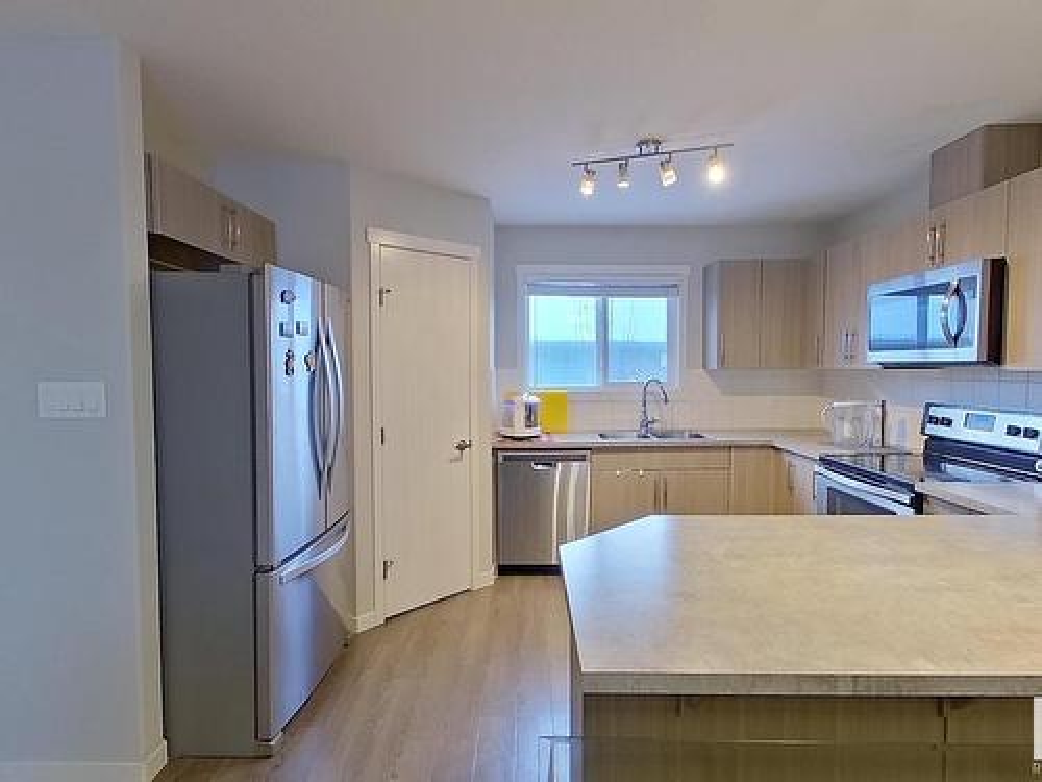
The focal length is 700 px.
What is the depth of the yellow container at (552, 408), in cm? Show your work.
Opposite edges: (552, 389), (552, 433)
Real size ≈ 30.8 cm
Size in pixels = 433 − 389 = 44 px
Distance from the camera = focal length × real size ÷ size in pixels = 700 × 30.8 ÷ 44 = 490.0 cm
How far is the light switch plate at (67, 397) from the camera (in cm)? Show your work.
Opposite edges: (36, 400), (107, 400)
Real size ≈ 22.0 cm
Size in pixels = 107 − 36 = 71 px
Distance from the camera = focal length × real size ÷ size in pixels = 700 × 22.0 ÷ 71 = 216.9 cm
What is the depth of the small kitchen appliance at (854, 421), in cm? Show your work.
Opposite edges: (824, 422), (885, 422)
Real size ≈ 37.1 cm
Size in pixels = 885 − 824 = 61 px
Distance from the camera = focal length × real size ÷ size in pixels = 700 × 37.1 ÷ 61 = 425.7 cm
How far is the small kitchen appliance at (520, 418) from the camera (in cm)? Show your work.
Opposite edges: (519, 392), (519, 439)
Real size ≈ 30.6 cm
Size in pixels = 439 − 392 = 47 px
Distance from the camera = focal length × real size ÷ size in pixels = 700 × 30.6 ÷ 47 = 455.7 cm
